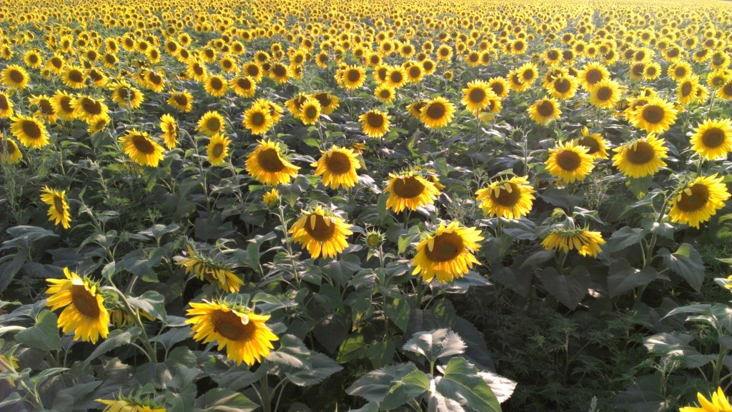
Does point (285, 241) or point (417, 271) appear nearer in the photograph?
point (417, 271)

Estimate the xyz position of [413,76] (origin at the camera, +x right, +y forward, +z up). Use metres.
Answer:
(0.77, 7.46, 2.09)

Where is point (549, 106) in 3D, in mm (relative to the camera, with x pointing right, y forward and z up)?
(2260, 5684, 1225)

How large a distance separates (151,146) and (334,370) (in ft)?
10.4

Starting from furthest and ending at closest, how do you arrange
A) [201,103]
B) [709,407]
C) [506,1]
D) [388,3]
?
[506,1], [388,3], [201,103], [709,407]

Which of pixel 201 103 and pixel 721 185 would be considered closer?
pixel 721 185

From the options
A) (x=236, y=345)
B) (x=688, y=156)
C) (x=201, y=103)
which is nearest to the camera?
(x=236, y=345)

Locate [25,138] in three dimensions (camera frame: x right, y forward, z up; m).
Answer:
(-3.75, 5.07, 0.74)

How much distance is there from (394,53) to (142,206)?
851 centimetres

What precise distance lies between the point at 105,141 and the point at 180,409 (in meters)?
4.85

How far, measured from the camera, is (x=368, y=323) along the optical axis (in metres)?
3.15

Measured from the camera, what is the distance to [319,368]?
2412mm

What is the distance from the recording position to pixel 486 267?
12.6ft

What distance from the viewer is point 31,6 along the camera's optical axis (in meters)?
17.6

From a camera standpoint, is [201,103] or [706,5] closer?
[201,103]

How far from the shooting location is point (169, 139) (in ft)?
15.7

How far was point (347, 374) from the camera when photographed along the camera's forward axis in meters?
2.96

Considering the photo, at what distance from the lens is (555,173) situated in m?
4.03

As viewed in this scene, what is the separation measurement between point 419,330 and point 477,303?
2.88 ft

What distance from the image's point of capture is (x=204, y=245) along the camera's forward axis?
145 inches

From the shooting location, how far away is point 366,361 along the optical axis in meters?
3.01

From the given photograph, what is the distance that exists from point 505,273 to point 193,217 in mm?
3356

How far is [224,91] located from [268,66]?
3.55 ft
